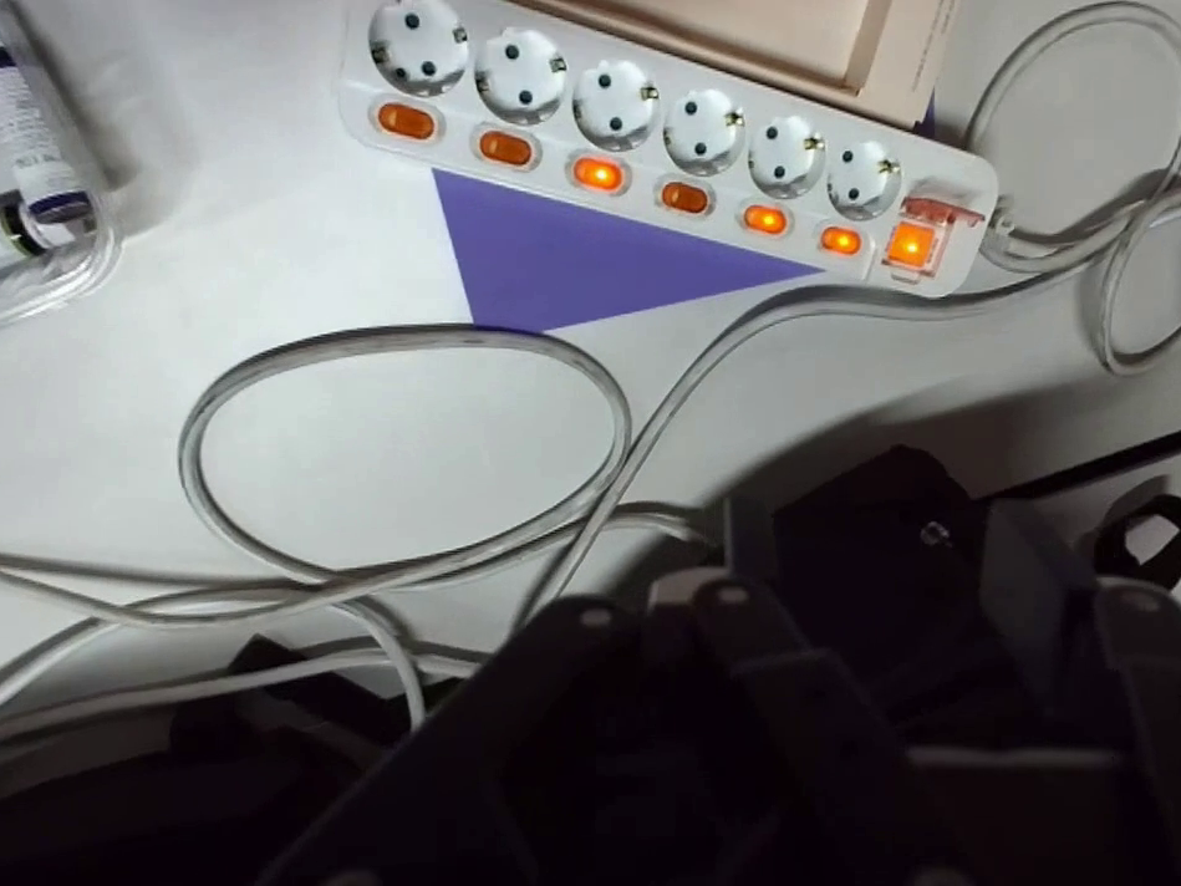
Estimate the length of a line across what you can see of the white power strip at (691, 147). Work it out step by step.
Actual size ~ 31.0 cm
Edge pixels: (344, 48), (983, 231)
Apparent size = sqrt((983 - 344)**2 + (231 - 48)**2) = 665 px
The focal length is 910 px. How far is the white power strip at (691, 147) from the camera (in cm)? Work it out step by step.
Depth = focal length * actual size / apparent size = 910 * 31.0 / 665 = 42.4 cm
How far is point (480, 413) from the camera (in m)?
0.486
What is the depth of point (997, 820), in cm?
8.8
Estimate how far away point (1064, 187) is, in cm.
52.0
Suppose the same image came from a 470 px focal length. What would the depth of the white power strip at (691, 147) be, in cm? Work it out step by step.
Depth = focal length * actual size / apparent size = 470 * 31.0 / 665 = 21.9 cm
